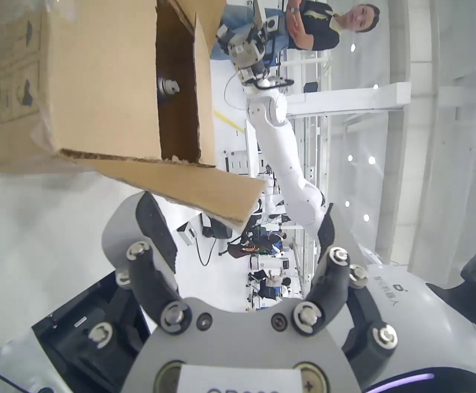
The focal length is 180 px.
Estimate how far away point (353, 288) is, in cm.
7.5
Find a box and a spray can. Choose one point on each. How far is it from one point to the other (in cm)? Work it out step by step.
Box: pixel (78, 73), depth ≈ 11.1 cm
Spray can: pixel (167, 88), depth ≈ 30.3 cm
Difference across the image ≈ 10.8 cm
Depth difference = 30.3 − 11.1 = 19.2 cm
Straight-line distance = √(difference across the image² + depth difference²) = √(10.8² + 19.2²) = 22.0 cm
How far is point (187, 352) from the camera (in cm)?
5.1
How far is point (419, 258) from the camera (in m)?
4.073
